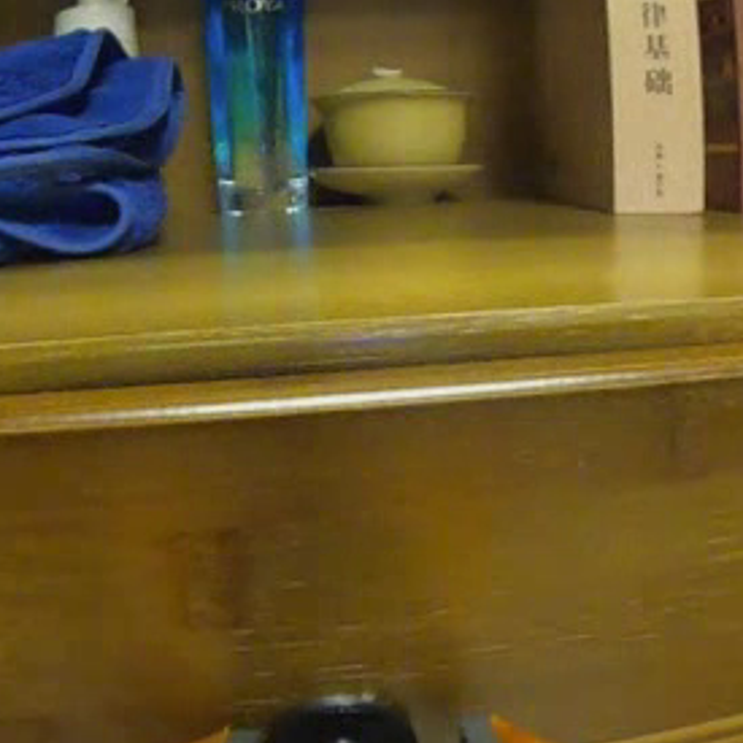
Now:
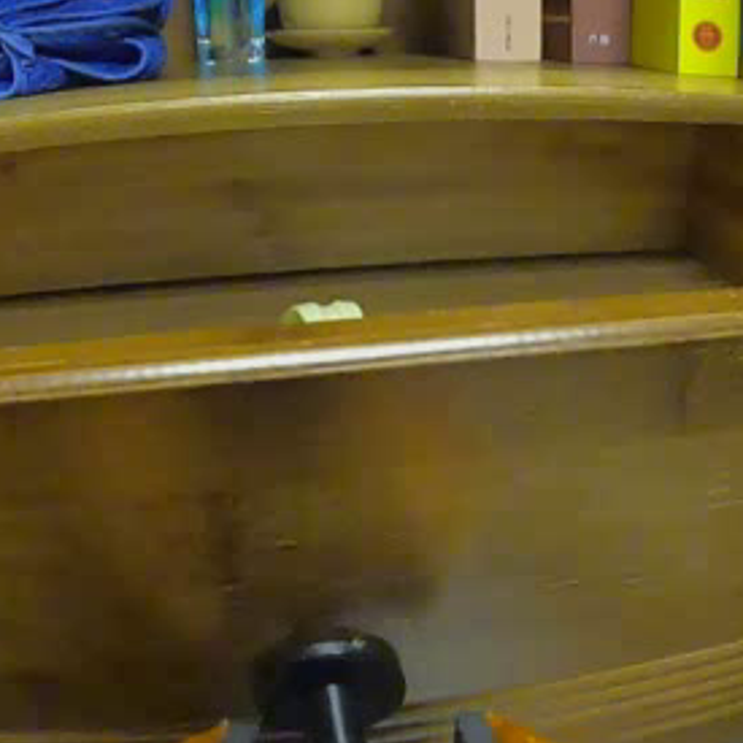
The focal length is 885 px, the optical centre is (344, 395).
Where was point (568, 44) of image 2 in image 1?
[738, 186]
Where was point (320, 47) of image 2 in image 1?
[382, 191]
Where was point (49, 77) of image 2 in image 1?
out of view
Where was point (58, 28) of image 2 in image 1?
out of view
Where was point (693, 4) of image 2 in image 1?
out of view
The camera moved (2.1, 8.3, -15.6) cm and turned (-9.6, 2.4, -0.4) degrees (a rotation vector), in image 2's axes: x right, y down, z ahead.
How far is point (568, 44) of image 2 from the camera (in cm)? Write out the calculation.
Match in image 1: (738, 186)
Lens distortion: too large to triangulate
Depth ≈ 48.6 cm
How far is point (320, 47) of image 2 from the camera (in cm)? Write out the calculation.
Match in image 1: (382, 191)
Lens distortion: too large to triangulate
Depth ≈ 55.3 cm
